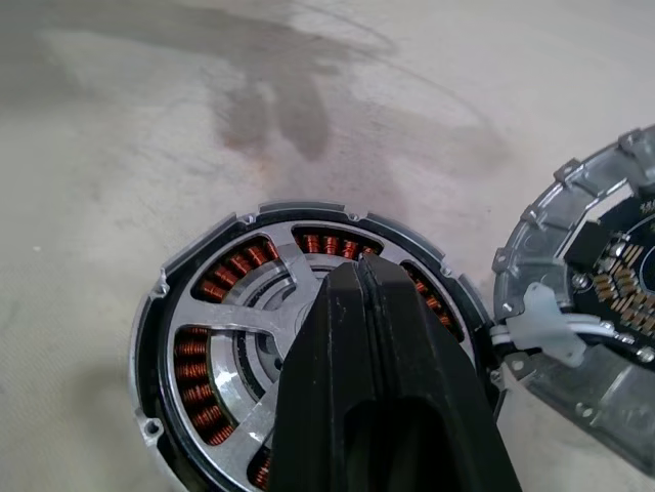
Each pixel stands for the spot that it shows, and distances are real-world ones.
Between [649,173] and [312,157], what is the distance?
134mm

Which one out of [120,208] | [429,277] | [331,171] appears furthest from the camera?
[331,171]

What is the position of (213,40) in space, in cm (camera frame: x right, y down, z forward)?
(-7.0, -13.6, 26.5)

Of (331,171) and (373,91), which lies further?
(373,91)

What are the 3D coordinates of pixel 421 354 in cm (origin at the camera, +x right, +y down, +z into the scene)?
(1.5, 1.7, 6.2)

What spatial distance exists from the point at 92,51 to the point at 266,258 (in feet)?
0.65

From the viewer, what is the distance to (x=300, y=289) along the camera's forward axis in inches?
4.42

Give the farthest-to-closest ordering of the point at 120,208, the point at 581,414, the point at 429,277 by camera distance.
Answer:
the point at 120,208, the point at 429,277, the point at 581,414

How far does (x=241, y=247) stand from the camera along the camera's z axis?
0.12 meters

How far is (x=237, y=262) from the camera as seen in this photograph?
0.384ft

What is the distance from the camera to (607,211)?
0.358 feet

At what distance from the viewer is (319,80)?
0.833ft

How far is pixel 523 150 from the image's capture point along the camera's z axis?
23.9 cm

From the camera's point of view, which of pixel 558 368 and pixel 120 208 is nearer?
pixel 558 368

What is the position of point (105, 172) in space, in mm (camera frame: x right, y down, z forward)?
(-91, -31, 172)

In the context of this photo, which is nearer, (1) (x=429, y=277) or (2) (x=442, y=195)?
(1) (x=429, y=277)

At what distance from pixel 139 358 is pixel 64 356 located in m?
0.04

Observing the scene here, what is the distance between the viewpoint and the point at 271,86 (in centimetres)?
24.0

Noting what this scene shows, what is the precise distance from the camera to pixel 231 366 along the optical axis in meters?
0.10

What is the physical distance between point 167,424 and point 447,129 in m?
0.22

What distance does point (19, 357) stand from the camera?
0.12m

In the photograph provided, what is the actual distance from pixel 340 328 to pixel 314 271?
0.05 metres

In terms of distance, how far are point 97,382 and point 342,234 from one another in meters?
0.08
